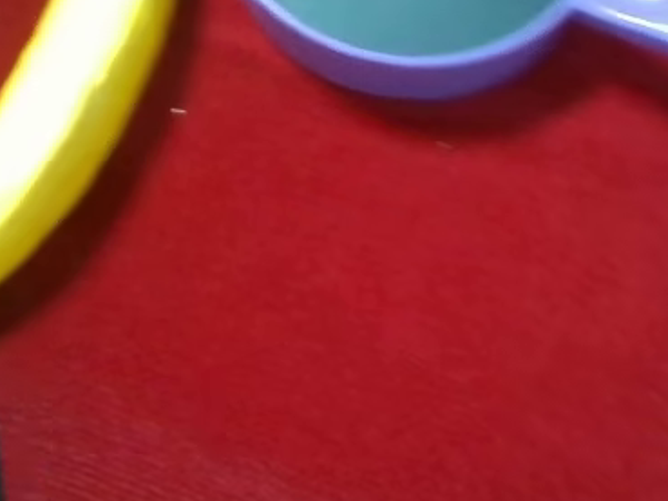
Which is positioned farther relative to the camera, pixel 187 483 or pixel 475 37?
pixel 475 37

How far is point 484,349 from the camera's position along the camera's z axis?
0.380 m

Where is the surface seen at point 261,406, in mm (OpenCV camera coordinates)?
(-24, 52, 374)

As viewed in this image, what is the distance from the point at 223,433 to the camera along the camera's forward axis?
14.65 inches

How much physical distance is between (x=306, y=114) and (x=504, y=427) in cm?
13.2

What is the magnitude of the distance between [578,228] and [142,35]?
169mm

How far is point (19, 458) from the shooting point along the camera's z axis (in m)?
0.370

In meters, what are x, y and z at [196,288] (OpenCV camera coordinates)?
(-0.047, 0.013, 0.385)

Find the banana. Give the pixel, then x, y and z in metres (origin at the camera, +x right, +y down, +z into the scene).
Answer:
(6, 172), at (-0.104, -0.025, 0.358)

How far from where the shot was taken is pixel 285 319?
0.382m

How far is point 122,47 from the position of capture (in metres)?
0.378

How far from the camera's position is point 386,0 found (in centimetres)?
41.3

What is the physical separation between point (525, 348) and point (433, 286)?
0.125 feet

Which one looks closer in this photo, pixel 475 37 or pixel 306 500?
pixel 306 500

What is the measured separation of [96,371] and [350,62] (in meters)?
0.135

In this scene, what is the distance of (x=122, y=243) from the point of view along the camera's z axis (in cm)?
38.9

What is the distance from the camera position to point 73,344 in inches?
14.95

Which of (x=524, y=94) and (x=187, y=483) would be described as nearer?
(x=187, y=483)
